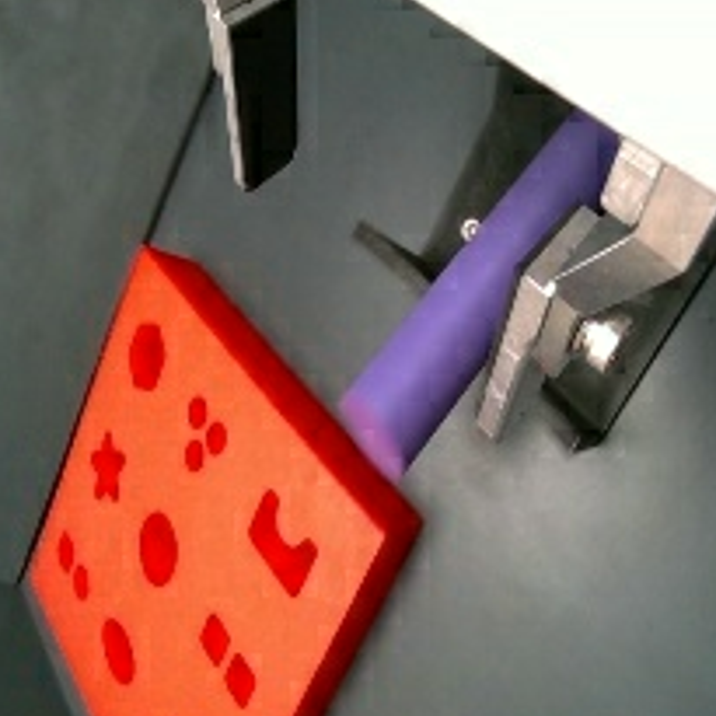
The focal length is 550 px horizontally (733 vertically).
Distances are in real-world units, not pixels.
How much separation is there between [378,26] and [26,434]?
38.9cm

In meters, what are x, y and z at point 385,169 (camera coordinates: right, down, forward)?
(0.017, -0.086, 0.335)

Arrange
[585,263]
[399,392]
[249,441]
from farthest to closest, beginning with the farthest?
1. [249,441]
2. [399,392]
3. [585,263]

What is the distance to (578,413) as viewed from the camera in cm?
26.5

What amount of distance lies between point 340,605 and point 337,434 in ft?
0.258

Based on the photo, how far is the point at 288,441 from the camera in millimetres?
299

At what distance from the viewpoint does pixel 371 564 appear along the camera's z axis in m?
0.272

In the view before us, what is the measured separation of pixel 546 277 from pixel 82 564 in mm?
385

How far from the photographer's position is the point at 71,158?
405 millimetres

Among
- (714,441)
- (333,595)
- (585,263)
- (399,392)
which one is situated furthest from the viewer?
(333,595)

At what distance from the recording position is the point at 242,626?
0.308m

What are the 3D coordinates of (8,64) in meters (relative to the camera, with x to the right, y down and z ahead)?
(-0.248, -0.156, 0.379)

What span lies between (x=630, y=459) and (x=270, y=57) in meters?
0.216

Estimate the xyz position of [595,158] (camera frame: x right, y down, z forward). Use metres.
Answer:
(0.100, -0.063, 0.236)

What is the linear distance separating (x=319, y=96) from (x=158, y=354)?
17.3cm

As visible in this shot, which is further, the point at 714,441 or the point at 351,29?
the point at 351,29

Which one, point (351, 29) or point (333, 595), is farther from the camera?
point (351, 29)

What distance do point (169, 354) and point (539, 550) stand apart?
0.238 meters

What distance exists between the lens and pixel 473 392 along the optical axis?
0.300 m

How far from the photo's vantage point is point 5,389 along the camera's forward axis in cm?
45.0

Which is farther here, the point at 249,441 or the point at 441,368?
the point at 249,441

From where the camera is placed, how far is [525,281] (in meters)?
0.113

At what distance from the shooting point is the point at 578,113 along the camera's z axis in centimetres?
24.7
